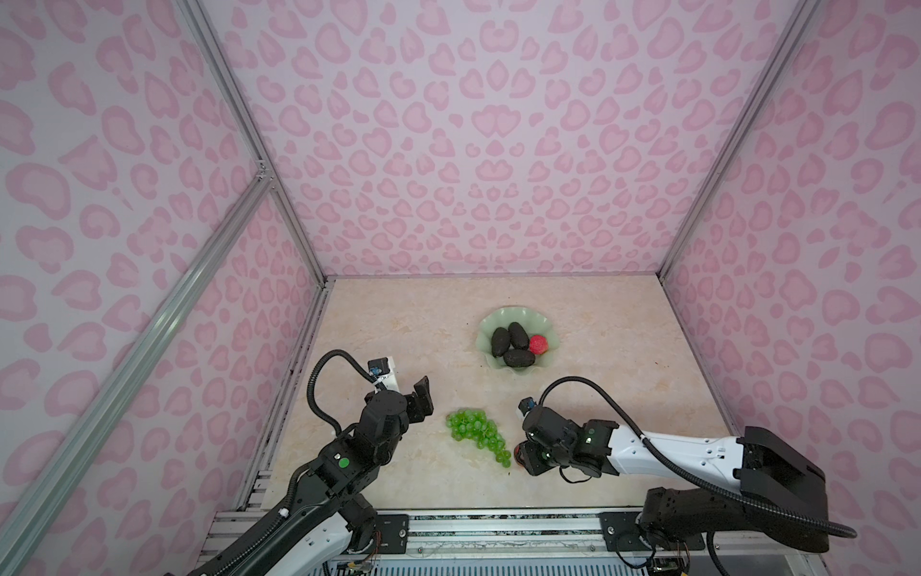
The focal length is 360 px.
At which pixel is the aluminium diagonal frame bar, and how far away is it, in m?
(112, 396), 0.529 m
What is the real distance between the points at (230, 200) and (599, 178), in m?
0.939
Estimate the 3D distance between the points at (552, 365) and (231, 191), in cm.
91.0
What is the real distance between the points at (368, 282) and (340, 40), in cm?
67.2
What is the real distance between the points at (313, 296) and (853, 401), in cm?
139.9
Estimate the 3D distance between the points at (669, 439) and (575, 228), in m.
0.749
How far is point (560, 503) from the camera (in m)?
0.793
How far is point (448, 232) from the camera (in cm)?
113.6
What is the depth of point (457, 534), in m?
0.762
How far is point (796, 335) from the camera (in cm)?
77.8
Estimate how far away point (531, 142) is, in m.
0.929
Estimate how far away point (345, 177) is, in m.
0.992
